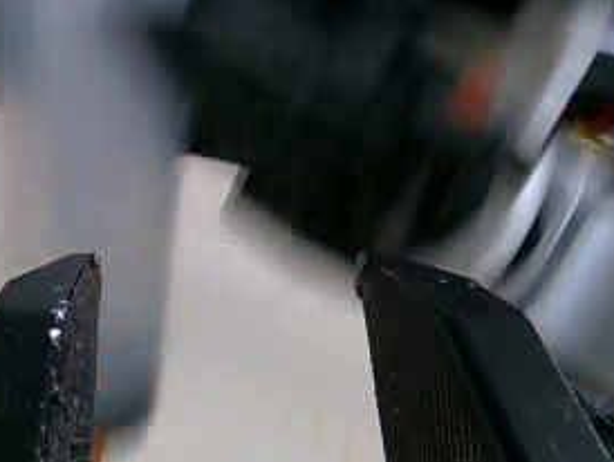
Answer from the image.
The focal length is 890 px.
Input: Measured from the camera, is the point at (554,133) farther than the point at (480,458)?
Output: yes
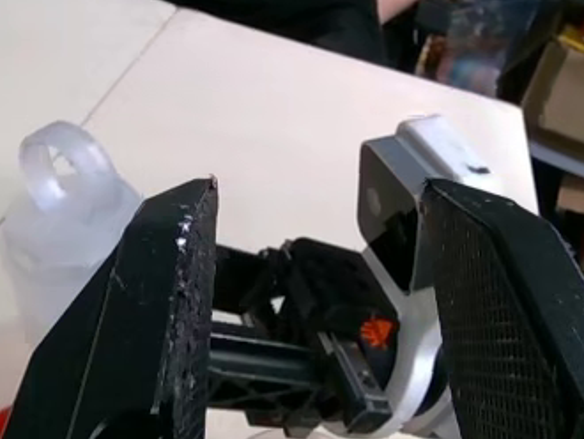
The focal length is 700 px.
Input: Measured from the camera, is the point at (466,397) farther than the point at (101,370)?
Output: yes
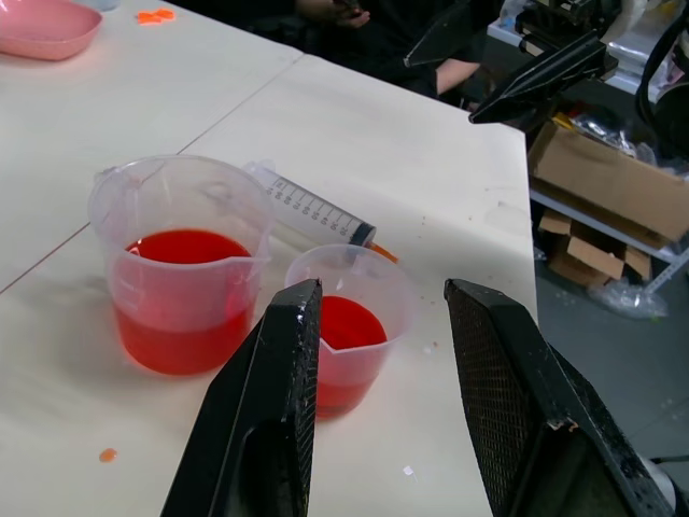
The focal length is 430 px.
Input: Measured from the camera, is the point at (355,279) farther than the point at (264,341)?
Output: yes
